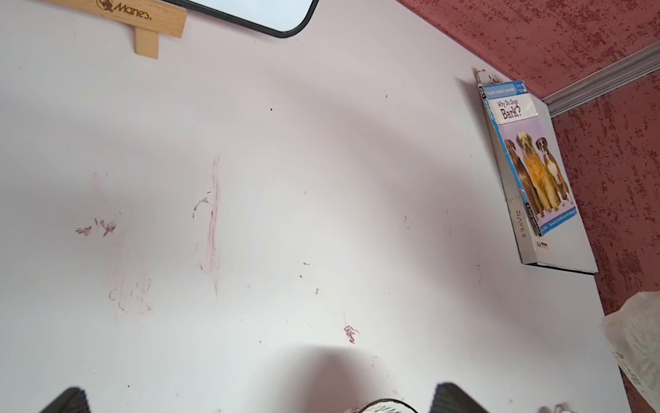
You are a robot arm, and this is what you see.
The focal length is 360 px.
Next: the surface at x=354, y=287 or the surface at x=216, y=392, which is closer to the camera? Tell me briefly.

The surface at x=216, y=392 is nearer.

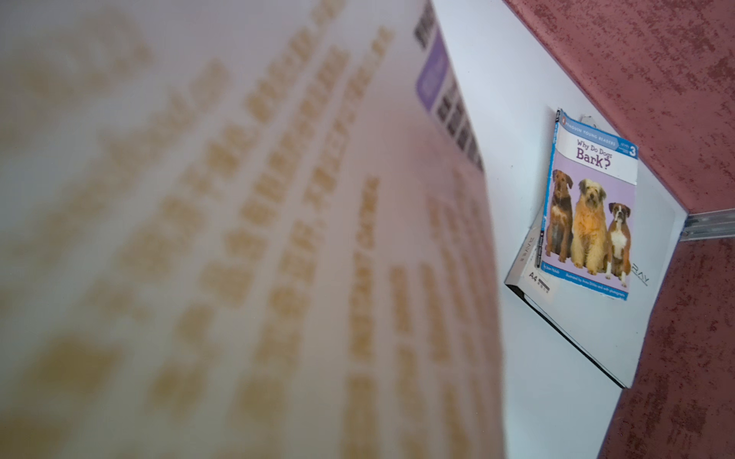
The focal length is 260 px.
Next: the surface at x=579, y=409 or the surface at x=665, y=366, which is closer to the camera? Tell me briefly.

The surface at x=579, y=409 is nearer.

